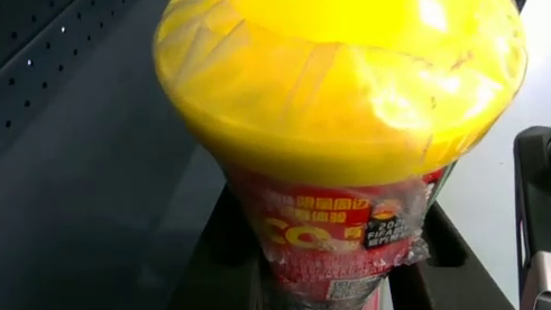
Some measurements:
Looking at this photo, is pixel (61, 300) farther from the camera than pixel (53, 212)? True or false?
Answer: false
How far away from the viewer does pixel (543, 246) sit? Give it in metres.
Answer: 0.399
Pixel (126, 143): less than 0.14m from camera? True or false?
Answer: false
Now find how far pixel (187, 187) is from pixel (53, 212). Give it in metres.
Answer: 0.094
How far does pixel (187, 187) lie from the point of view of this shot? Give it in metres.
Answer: 0.276
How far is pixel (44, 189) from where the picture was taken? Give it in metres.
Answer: 0.277
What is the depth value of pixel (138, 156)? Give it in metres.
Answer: 0.294
